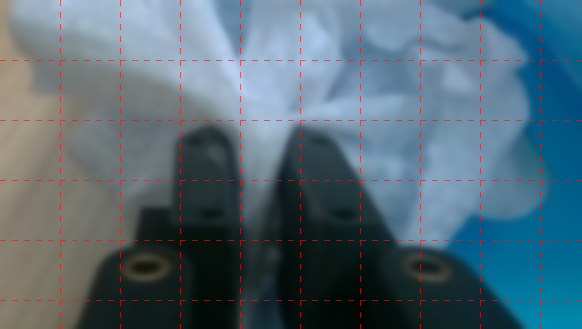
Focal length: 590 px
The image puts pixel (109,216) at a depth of 0.178 m.
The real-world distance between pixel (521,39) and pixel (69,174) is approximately 0.135 m.
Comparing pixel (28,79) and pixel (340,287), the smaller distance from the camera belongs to pixel (340,287).
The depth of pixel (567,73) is 0.140 m.
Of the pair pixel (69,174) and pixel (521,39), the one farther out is pixel (69,174).
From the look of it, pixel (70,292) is 0.165 m from the camera.
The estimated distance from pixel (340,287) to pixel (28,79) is 0.165 m.
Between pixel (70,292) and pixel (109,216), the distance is 0.026 m.
